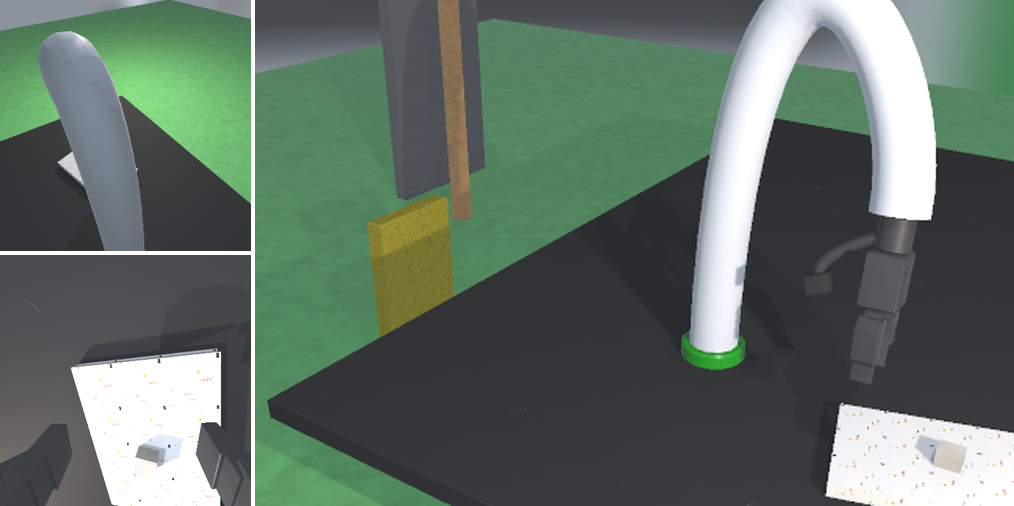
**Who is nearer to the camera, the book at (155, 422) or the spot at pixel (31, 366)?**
book at (155, 422)

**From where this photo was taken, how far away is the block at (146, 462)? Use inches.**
7.6

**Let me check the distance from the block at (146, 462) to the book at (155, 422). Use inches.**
2.0

